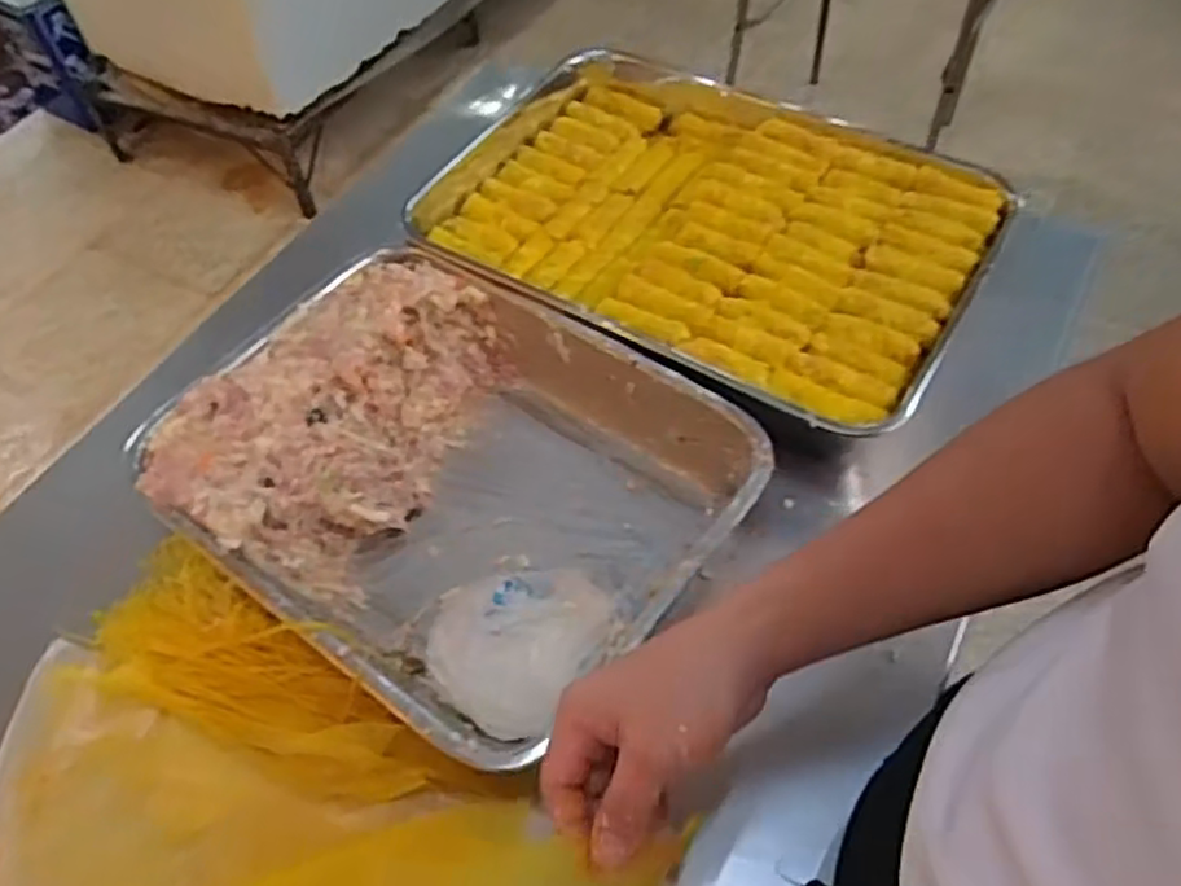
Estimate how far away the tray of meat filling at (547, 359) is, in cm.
69.8
